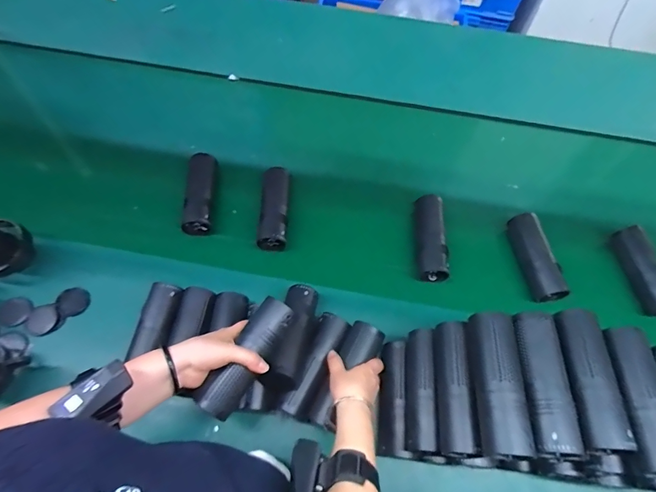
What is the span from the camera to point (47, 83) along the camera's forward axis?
42.60 inches

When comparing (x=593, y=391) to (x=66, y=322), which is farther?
(x=66, y=322)

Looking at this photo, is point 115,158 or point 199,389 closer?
point 199,389

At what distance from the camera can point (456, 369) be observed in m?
0.509

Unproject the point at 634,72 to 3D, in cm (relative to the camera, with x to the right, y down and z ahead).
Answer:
(88.4, -49.9, 115.0)

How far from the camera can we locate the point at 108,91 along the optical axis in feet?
3.528

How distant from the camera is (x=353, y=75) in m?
1.201

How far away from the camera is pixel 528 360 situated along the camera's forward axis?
0.475 meters

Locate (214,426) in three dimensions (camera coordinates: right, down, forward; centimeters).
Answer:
(-17.0, 27.0, 59.8)

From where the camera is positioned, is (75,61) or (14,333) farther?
(75,61)

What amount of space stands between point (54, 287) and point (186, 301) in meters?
0.264

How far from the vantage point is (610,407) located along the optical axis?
1.482 ft

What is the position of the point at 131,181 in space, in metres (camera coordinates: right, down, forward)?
(-0.518, -0.169, 1.052)

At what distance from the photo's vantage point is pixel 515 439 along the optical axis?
42.9cm

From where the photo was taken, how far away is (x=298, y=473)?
0.437m

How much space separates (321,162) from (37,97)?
81.4 cm

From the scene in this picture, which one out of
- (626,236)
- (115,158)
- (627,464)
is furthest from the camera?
(115,158)

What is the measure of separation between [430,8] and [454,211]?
1.123 m

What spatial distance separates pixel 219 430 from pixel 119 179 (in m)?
0.741

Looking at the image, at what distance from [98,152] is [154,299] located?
57.3cm

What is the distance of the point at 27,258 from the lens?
2.329 ft

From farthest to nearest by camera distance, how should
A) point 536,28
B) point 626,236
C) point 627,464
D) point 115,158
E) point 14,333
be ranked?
point 536,28 > point 115,158 > point 626,236 > point 14,333 > point 627,464

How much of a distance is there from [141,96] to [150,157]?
0.620 ft
